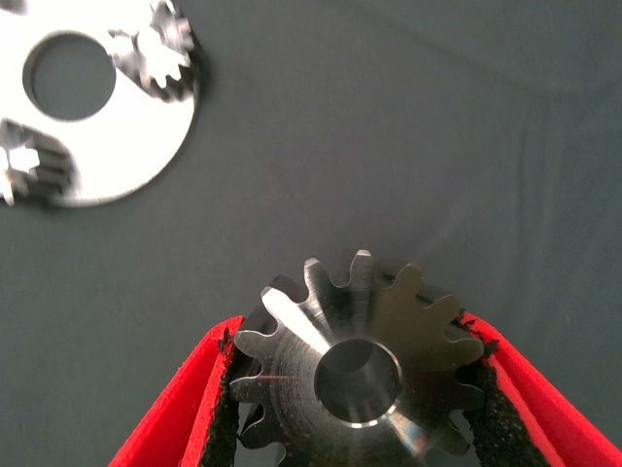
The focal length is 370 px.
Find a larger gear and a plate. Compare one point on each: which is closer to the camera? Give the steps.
Larger gear: at (361, 374), depth ~ 7.6 cm
Plate: at (107, 147), depth ~ 20.7 cm
Depths: 7.6 < 20.7
Closer to the camera: larger gear
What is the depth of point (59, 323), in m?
0.21
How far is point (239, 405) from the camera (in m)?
0.08
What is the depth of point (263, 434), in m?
0.07
